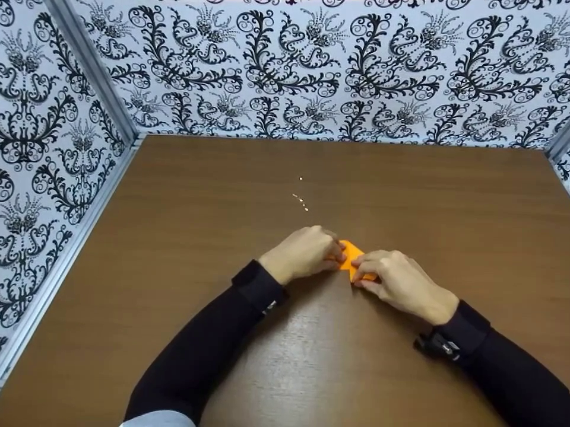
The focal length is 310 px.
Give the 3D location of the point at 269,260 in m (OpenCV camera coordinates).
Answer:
(-0.025, 0.076, 0.507)

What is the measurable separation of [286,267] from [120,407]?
11.44 inches

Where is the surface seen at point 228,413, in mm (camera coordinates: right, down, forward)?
(-85, 304, 481)

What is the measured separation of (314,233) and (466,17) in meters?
0.533

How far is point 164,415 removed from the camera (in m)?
0.396

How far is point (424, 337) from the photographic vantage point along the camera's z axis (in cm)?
50.8

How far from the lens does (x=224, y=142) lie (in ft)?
3.024

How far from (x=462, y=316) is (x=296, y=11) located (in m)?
0.635

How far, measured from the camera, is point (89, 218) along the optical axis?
800mm

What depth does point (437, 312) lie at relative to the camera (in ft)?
1.518

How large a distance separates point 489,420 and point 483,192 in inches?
21.11

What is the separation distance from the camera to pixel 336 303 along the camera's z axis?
0.572 m

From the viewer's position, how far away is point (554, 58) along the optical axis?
0.643 m

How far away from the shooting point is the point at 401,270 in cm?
49.7

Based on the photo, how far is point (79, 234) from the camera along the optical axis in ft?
2.525

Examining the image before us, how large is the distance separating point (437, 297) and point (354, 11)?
1.841 ft

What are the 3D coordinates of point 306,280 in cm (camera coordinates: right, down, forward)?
(4.3, 13.1, 60.7)
